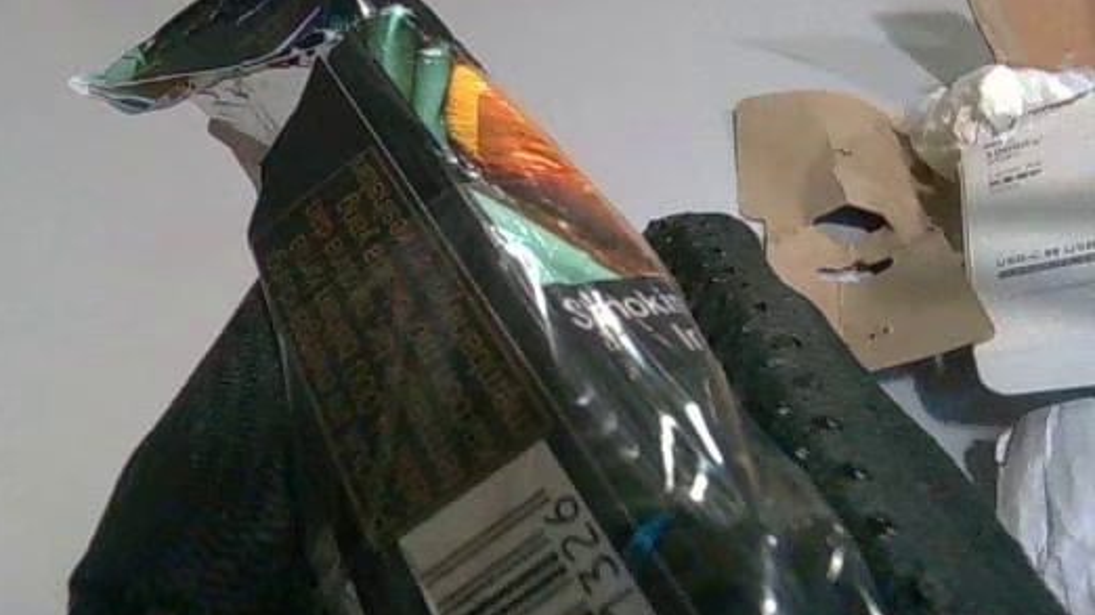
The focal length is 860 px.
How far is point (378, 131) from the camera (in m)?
0.069
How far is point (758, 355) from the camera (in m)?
0.067
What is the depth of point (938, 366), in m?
0.223
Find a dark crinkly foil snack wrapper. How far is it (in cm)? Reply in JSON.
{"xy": [542, 488], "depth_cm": 5.8}
